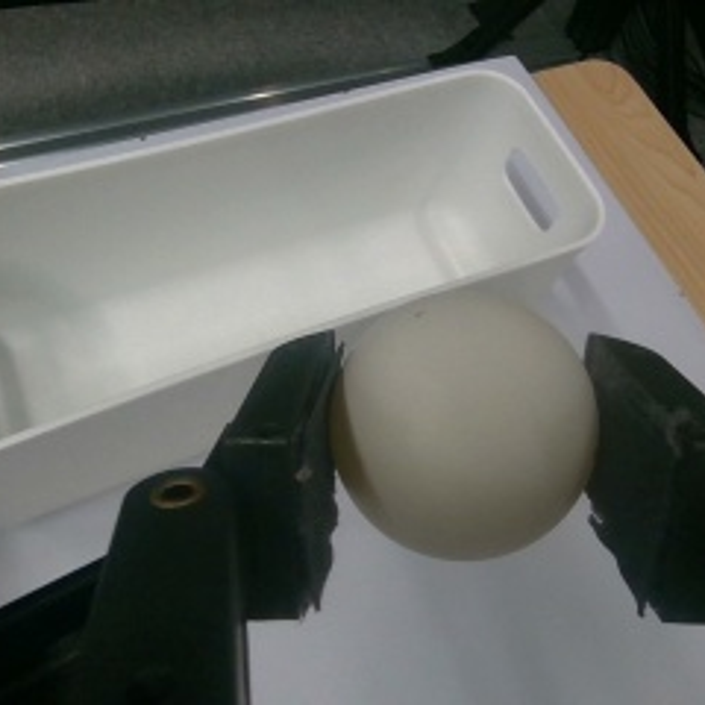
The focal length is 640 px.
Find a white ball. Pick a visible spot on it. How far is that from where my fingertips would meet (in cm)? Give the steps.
Where the fingertips would meet: at (445, 401), depth ~ 11.2 cm
White ball: at (462, 403), depth ~ 8.2 cm
Forward = object depth - fingertip depth = 8.2 - 11.2 = -3.0 cm
Right of the fingertips ~ 0.0 cm
Down from the fingertips ~ -0.2 cm
Total distance = sqrt(forward**2 + right**2 + down**2) = sqrt((-3.0)**2 + 0.0**2 + (-0.2)**2) = 3.0 cm
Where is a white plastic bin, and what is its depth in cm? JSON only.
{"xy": [121, 271], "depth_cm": 28.9}
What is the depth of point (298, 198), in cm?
29.9
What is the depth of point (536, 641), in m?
0.27
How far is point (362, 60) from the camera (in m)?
1.33
